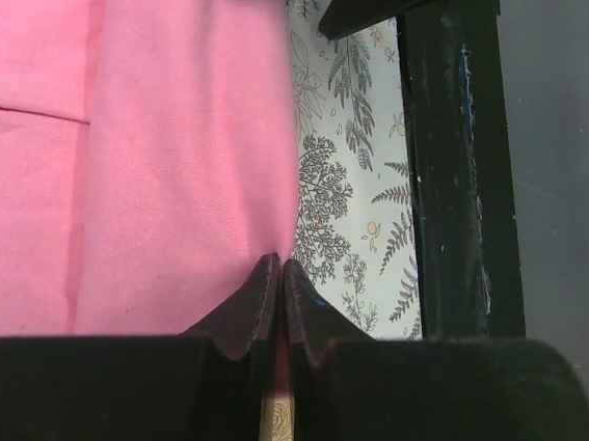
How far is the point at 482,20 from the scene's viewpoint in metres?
0.34

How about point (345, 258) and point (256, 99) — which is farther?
point (345, 258)

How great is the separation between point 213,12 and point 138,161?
6.5 cm

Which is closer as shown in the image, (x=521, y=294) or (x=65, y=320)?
(x=65, y=320)

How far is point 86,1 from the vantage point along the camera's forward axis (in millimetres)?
158

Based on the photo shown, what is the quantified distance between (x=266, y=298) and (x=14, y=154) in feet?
0.35

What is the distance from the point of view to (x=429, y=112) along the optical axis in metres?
0.29

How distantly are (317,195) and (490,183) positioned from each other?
6.95 inches

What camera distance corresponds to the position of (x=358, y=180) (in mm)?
243

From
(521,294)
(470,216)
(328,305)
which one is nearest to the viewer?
(328,305)

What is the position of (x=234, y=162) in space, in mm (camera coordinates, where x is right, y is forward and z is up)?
(-23, 152, 22)

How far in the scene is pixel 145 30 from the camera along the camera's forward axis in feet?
0.48

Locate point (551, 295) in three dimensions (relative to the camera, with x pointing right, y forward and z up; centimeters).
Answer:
(22.9, 36.5, -6.7)

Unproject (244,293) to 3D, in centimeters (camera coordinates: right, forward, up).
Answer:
(-1.3, 10.6, -1.9)

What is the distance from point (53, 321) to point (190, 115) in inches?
3.47

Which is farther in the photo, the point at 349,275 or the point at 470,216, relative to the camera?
the point at 470,216

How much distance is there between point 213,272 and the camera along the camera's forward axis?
5.85 inches

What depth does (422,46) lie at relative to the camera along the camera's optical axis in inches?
11.61

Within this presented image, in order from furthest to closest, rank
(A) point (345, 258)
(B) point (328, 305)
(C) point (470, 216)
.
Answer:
(C) point (470, 216)
(A) point (345, 258)
(B) point (328, 305)

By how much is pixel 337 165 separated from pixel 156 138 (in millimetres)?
116

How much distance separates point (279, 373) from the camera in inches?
4.36

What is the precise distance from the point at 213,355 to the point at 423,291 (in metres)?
0.25

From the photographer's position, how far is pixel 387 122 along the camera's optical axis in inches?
10.34
